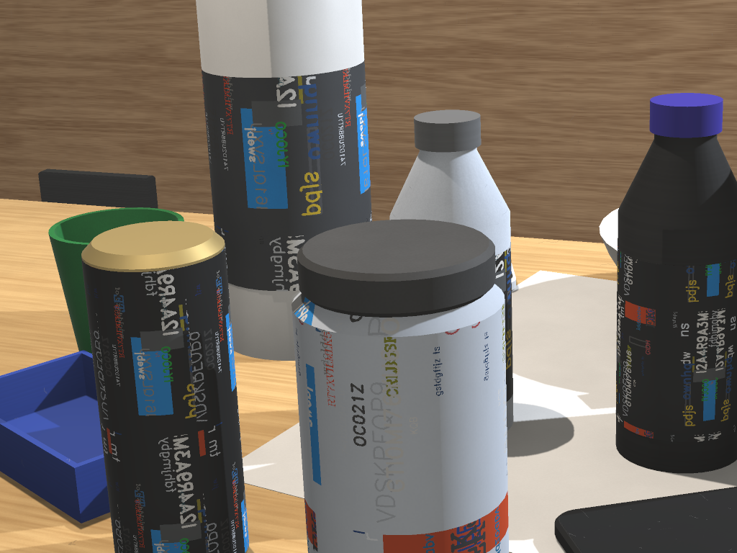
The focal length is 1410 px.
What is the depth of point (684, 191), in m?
0.582
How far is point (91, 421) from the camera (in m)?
0.691
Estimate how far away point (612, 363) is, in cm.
74.0
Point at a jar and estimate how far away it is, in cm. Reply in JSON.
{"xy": [401, 389], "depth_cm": 46.0}
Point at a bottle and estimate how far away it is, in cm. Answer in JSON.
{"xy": [679, 295], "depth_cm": 59.0}
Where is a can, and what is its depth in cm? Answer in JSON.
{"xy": [166, 388], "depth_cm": 51.2}
